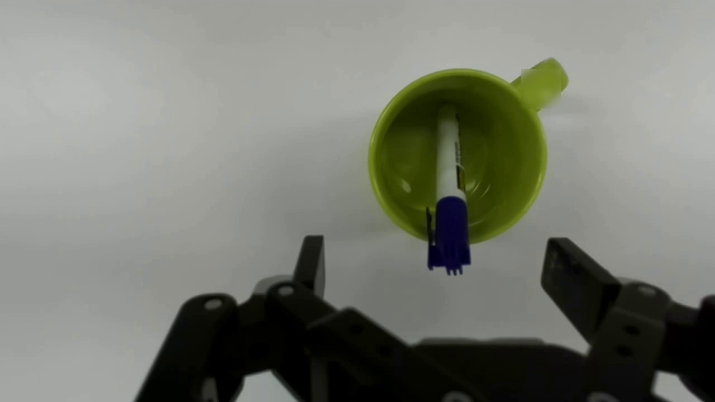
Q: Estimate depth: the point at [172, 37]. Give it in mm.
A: 293 millimetres.
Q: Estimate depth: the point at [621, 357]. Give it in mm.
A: 83 millimetres.
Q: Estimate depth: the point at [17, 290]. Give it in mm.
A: 321 millimetres.
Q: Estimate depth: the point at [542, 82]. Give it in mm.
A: 214 millimetres.
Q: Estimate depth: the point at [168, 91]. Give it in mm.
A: 297 millimetres.
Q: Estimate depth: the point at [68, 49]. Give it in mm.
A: 297 millimetres.
